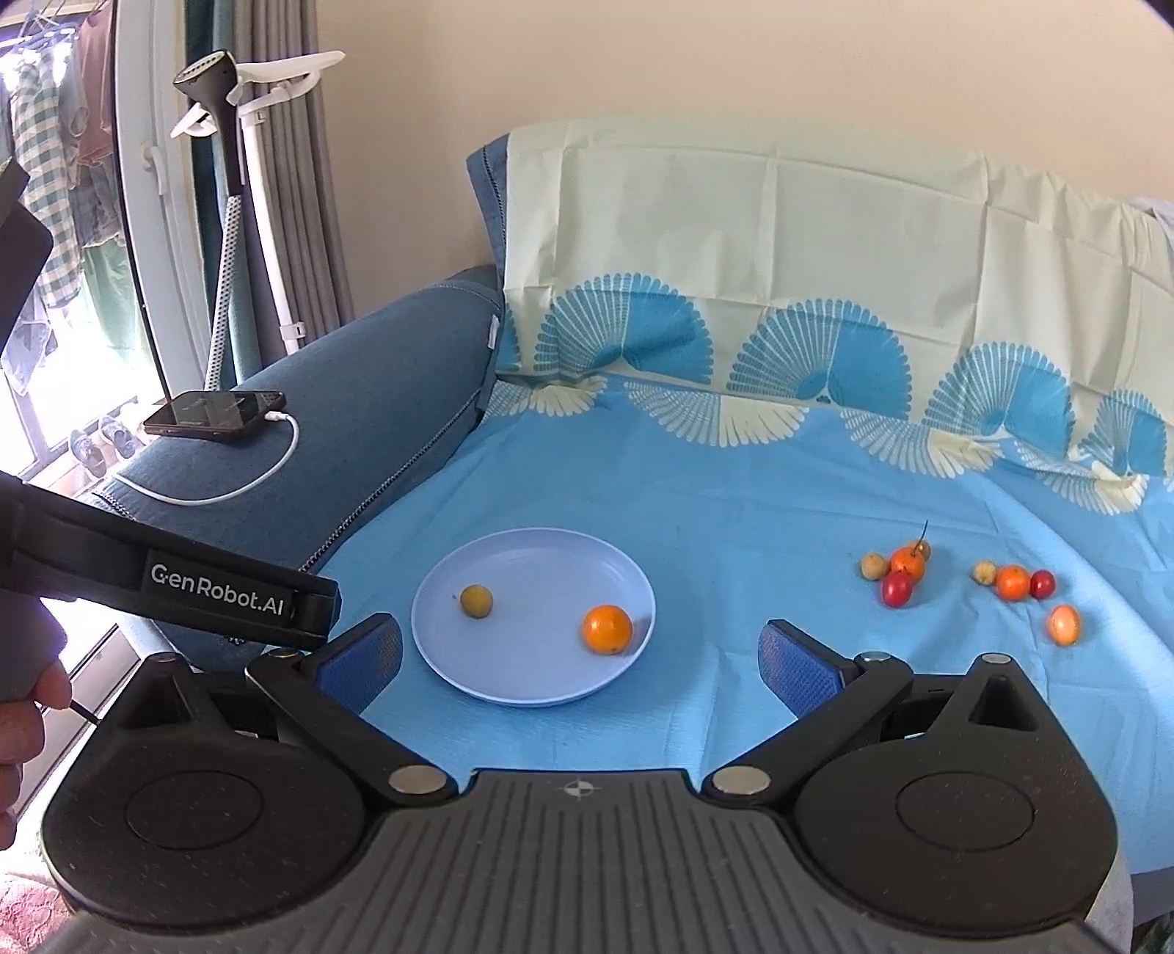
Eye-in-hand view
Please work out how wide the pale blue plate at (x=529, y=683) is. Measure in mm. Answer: I'd put it at 188 mm.
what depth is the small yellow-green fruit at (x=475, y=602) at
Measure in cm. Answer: 42.7 cm from the camera.
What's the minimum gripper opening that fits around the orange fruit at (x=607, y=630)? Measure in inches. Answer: About 1.5 in across.
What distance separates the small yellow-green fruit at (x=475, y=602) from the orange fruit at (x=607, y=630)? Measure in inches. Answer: 4.4 in or so.
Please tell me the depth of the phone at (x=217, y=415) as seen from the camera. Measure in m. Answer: 0.405 m or so.
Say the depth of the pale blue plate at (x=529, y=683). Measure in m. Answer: About 0.376 m.
